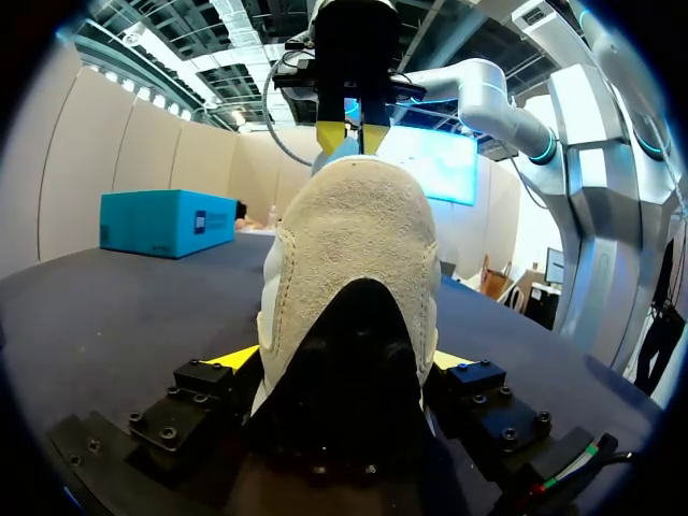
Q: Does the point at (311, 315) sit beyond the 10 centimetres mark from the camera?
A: No.
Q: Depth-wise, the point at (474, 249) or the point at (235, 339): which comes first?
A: The point at (235, 339).
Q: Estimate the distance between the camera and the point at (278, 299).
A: Around 7.6 centimetres.
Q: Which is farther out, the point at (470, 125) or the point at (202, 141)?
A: The point at (202, 141).
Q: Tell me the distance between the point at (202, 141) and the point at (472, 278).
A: Around 332.6 centimetres.
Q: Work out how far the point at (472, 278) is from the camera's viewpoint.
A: Around 205.7 centimetres.
